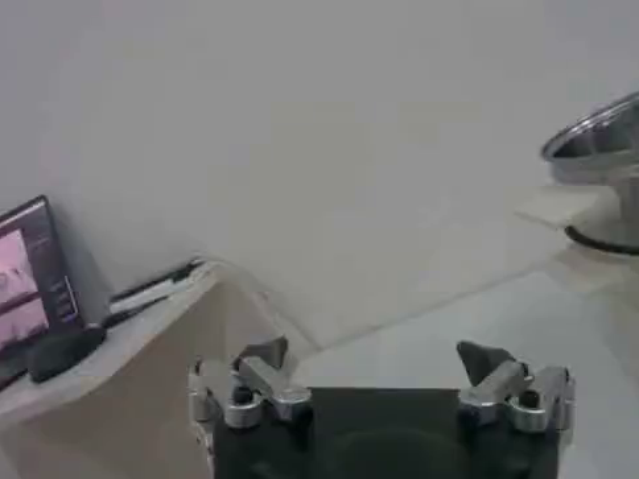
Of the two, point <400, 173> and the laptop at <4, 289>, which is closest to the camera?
point <400, 173>

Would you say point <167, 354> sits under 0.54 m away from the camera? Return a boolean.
false

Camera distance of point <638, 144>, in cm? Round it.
42 cm

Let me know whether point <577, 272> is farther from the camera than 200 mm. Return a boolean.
true

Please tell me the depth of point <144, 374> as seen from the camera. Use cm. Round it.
85 cm

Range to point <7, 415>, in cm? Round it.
48 cm

